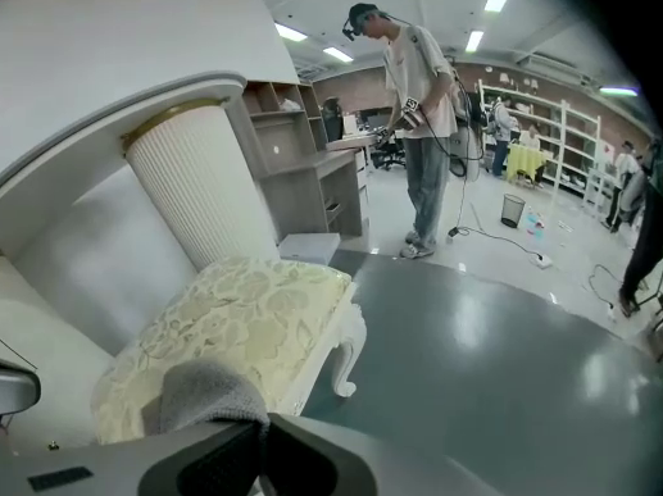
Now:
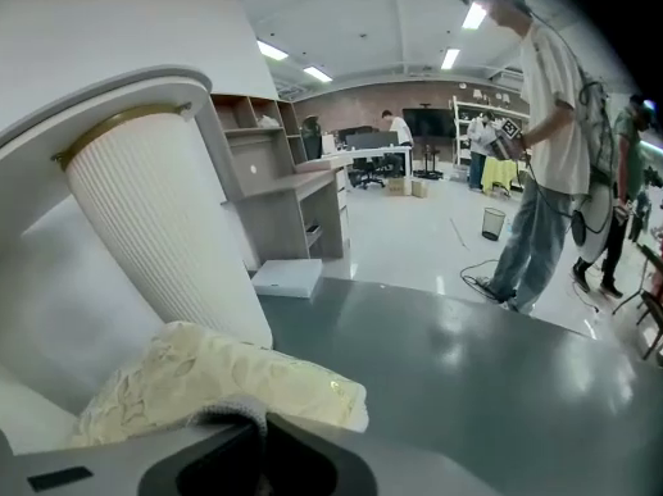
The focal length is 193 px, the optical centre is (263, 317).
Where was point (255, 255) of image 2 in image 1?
[277, 228]
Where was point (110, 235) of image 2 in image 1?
[167, 200]
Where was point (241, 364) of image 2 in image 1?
[280, 265]
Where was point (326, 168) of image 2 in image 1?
[346, 148]
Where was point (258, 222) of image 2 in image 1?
[281, 199]
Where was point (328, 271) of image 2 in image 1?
[346, 245]
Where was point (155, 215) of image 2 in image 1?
[205, 186]
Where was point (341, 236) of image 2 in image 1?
[360, 214]
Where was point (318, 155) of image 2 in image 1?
[339, 136]
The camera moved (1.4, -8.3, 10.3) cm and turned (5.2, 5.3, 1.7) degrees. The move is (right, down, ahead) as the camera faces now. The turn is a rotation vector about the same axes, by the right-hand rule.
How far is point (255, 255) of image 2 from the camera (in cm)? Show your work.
In image 1: (277, 228)
Lens distortion: small
Without the rotation = (277, 228) rotated by (-5.2, -5.3, -1.7) degrees = (257, 248)
Disparity in y = 248 - 255 = -7 px, too small to triangulate
Depth by eye ≈ 120.0 cm
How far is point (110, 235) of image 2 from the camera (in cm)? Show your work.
In image 1: (167, 200)
Lens distortion: too large to triangulate
Depth by eye ≈ 30.6 cm
